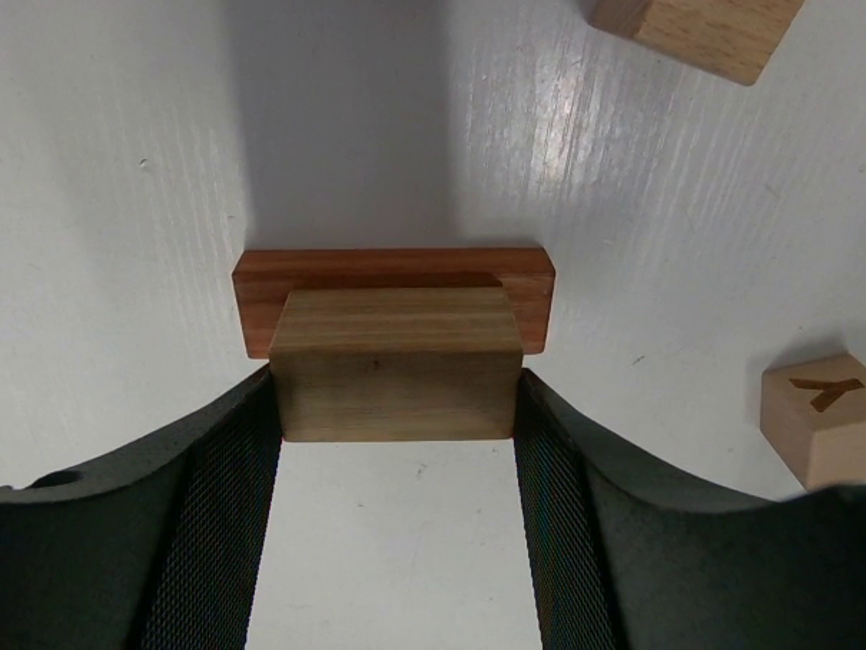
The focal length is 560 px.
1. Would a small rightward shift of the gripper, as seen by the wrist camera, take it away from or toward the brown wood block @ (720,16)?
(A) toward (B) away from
A
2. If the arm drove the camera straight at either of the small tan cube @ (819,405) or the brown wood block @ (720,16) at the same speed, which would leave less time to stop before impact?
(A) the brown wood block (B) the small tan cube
A
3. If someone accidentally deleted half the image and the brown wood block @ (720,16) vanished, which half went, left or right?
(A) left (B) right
B
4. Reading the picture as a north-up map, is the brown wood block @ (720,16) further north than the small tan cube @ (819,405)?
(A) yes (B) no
A
